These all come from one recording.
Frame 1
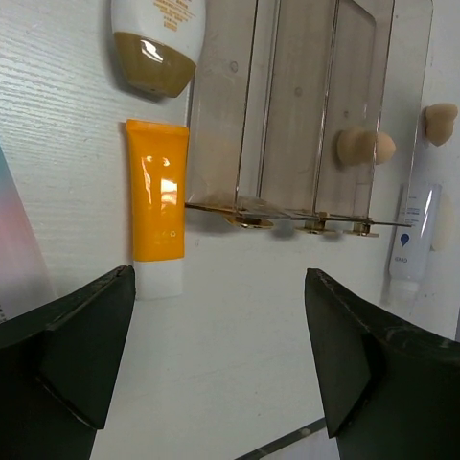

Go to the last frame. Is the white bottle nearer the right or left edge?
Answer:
Right.
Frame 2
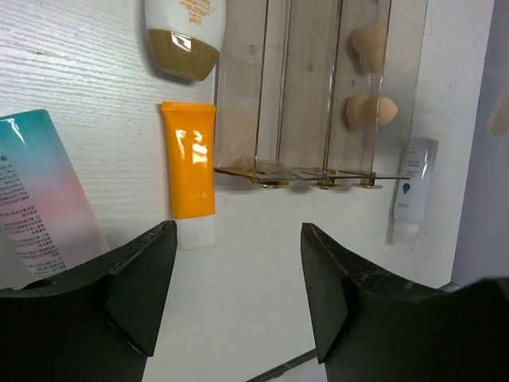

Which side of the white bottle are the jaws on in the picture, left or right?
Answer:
Left.
